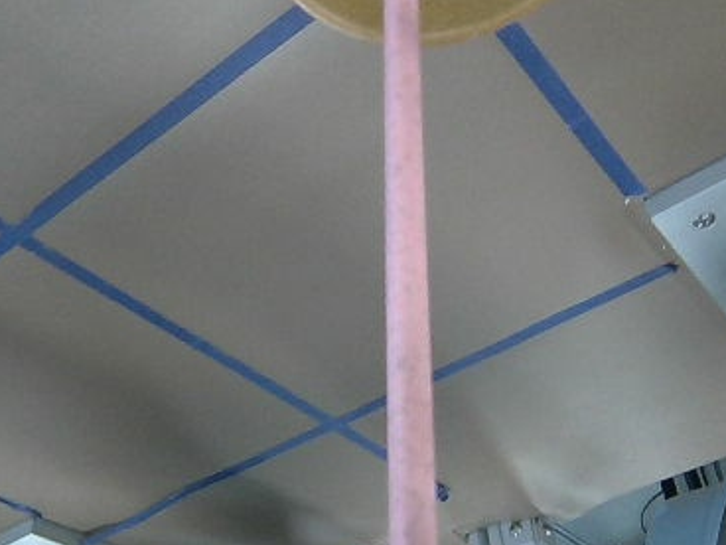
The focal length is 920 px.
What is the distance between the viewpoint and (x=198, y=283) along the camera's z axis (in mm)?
483

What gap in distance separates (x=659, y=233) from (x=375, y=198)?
5.97 inches

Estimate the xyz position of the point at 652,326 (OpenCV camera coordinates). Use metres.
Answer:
(0.169, 0.032, 0.542)

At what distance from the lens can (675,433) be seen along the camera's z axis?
2.100 feet

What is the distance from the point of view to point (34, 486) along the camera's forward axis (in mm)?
636

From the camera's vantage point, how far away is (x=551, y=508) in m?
0.72

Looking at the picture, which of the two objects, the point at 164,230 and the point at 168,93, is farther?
the point at 164,230

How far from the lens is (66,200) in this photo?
43.1 centimetres

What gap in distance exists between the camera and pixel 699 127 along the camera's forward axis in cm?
42.6

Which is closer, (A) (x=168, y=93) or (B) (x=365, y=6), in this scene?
(B) (x=365, y=6)

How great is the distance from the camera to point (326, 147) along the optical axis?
418mm

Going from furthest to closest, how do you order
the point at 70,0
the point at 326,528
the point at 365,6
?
the point at 326,528 > the point at 70,0 > the point at 365,6

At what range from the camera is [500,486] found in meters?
0.68

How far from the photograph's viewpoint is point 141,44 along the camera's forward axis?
0.37m

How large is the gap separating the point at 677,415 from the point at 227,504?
1.072 ft

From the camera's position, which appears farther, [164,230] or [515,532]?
[515,532]

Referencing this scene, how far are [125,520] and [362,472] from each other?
0.616 feet

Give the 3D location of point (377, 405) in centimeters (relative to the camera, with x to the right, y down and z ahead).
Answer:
(0.9, 8.6, 58.7)

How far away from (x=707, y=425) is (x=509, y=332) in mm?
194

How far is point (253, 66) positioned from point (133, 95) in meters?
0.05

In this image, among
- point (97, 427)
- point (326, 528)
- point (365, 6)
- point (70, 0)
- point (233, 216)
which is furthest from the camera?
point (326, 528)

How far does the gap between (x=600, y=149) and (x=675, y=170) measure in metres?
0.04

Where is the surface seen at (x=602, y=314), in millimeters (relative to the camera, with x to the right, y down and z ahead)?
(138, 25, 530)
